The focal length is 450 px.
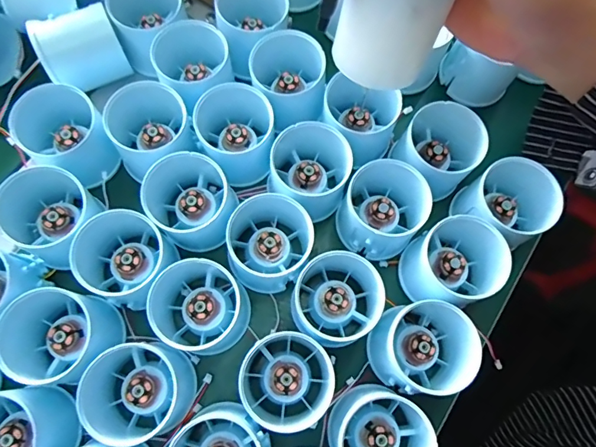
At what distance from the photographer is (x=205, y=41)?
1.051 ft

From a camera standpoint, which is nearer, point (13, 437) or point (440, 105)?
point (13, 437)

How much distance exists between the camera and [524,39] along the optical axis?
22.7 cm

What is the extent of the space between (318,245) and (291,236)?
0.78 inches

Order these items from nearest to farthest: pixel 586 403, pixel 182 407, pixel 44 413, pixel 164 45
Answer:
pixel 44 413
pixel 182 407
pixel 164 45
pixel 586 403

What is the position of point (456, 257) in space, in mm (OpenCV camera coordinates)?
(100, 21, 282)

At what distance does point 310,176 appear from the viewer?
295 millimetres

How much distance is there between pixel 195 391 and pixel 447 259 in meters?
0.180

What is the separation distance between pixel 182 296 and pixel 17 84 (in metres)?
0.205

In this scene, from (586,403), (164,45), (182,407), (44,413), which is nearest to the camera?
(44,413)

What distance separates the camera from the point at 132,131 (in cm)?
31.7

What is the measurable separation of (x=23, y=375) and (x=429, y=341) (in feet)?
0.752

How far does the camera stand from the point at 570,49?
0.226m

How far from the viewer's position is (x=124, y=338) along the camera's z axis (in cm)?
28.3

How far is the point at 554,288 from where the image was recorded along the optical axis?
93.6 centimetres

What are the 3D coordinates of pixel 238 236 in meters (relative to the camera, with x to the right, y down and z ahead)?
(-0.040, 0.009, 0.302)

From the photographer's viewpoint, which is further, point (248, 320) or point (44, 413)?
point (248, 320)

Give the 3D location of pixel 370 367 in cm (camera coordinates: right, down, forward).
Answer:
(4.7, 9.4, 29.1)

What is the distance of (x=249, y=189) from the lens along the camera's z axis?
32.1 centimetres

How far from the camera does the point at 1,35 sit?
1.059ft

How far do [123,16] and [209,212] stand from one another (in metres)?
0.173

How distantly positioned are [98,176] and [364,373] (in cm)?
22.1

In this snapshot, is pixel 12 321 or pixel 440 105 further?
pixel 440 105
